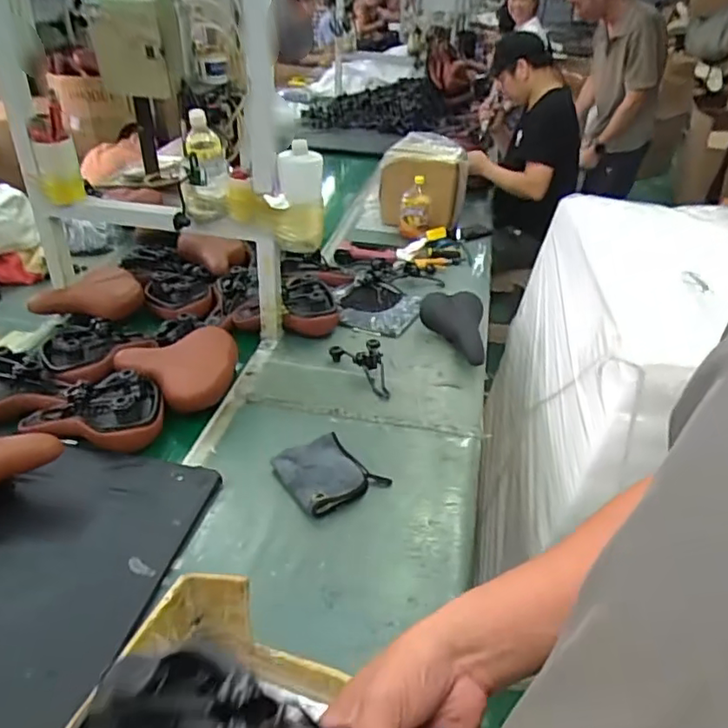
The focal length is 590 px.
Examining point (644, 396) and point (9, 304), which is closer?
point (644, 396)

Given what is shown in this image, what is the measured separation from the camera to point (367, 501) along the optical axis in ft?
3.329

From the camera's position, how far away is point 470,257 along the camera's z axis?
1.861 meters

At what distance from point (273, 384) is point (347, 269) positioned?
0.529 m

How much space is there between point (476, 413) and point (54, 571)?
797 millimetres

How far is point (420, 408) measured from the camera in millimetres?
1233

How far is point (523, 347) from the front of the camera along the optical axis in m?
1.601

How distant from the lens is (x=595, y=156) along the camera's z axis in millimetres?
2578

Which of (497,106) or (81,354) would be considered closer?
(81,354)

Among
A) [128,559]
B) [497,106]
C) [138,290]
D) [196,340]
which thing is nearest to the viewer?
[128,559]

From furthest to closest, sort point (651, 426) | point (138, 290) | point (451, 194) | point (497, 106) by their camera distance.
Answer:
point (497, 106) > point (451, 194) > point (138, 290) > point (651, 426)

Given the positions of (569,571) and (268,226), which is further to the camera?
(268,226)

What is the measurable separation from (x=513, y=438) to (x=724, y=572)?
137.2cm

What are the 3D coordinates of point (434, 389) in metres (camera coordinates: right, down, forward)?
(0.155, 0.056, 1.293)

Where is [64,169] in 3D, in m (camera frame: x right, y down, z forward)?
(-0.689, -0.447, 1.355)

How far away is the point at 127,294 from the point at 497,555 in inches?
45.30

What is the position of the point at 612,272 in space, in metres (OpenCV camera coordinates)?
(0.610, -0.225, 1.448)

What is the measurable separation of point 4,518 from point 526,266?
204.5 cm

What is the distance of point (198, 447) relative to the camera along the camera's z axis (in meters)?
1.109

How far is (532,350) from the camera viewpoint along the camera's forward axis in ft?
4.949

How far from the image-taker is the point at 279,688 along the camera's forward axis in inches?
28.85

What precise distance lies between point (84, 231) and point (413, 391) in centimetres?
126.0

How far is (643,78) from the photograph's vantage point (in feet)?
7.657
